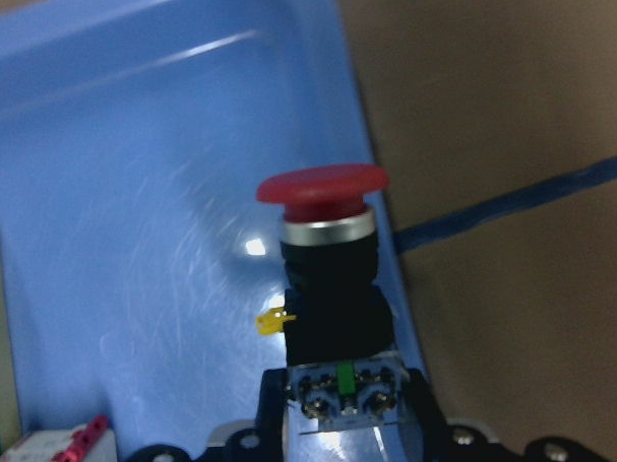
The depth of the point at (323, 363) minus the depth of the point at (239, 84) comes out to -3.1 inches.
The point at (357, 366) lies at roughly 5.4 inches from the camera.
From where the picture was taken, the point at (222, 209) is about 8.6 inches away.
